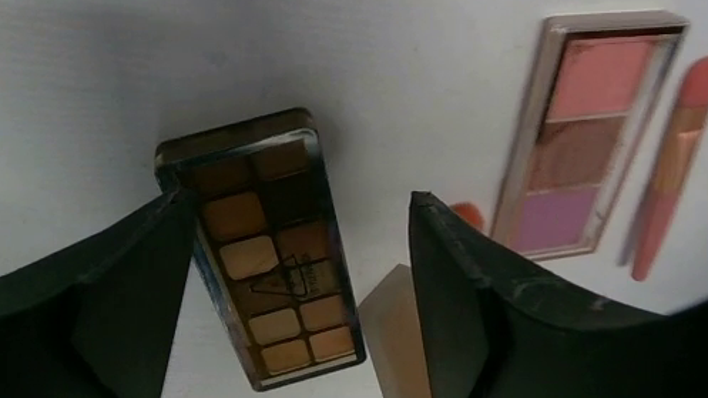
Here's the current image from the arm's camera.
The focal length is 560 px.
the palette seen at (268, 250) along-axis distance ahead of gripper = 0.012 m
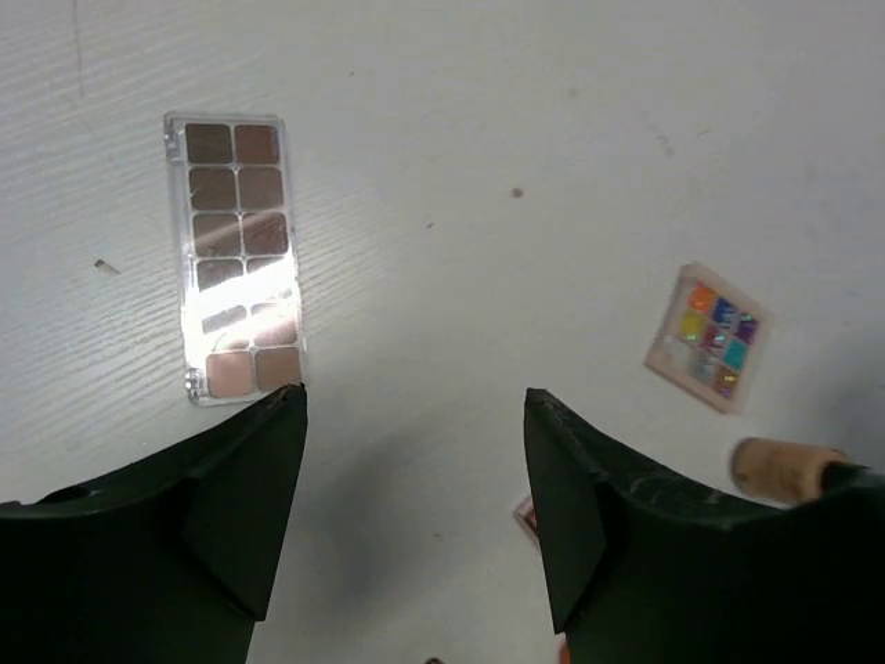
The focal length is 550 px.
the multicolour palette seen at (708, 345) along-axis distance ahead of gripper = 0.130 m
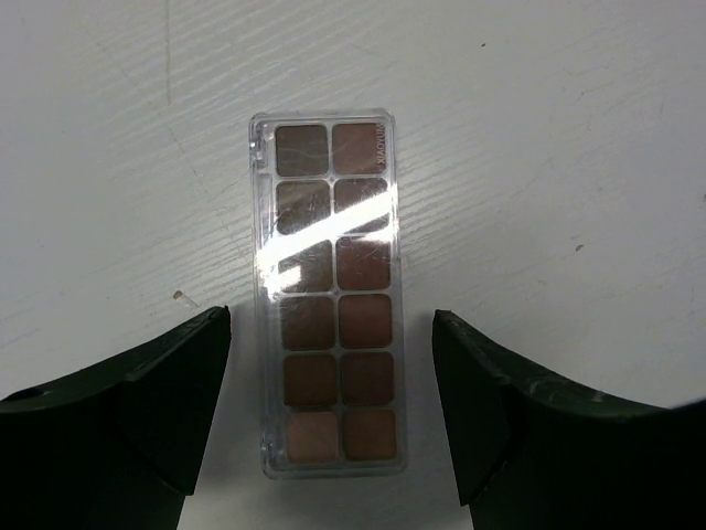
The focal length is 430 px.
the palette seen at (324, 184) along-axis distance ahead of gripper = 0.044 m
